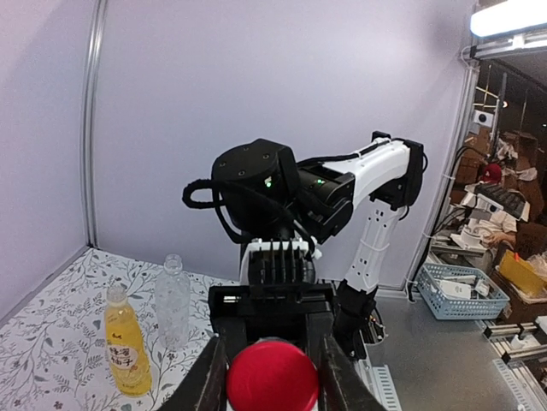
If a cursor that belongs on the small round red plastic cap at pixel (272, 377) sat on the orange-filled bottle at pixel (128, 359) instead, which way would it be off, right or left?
left
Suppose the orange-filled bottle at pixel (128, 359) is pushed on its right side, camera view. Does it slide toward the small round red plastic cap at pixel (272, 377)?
no
